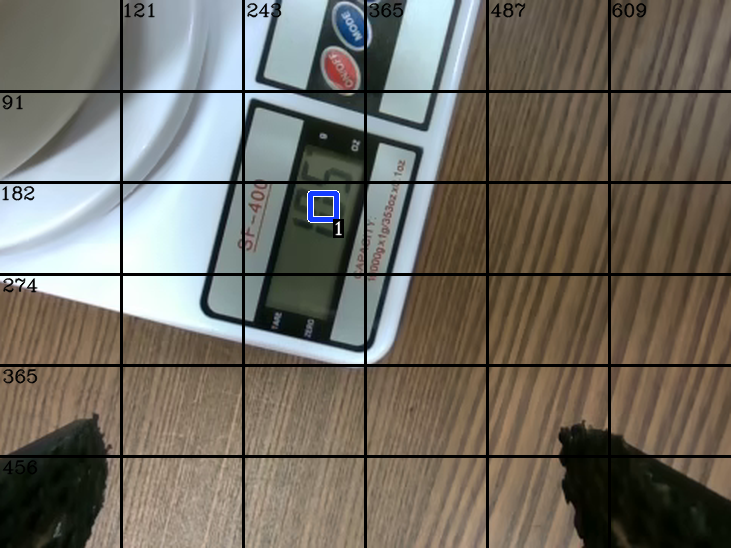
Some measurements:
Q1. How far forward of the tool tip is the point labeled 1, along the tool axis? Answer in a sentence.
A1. Along the gripper's pointing direction, the point labeled 1 lies ahead of the fingertips by 7.7 cm.

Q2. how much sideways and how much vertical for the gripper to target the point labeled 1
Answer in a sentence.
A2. Lining the jaws up with the point labeled 1 requires a translation of 0.7 cm left and 2.4 cm up.

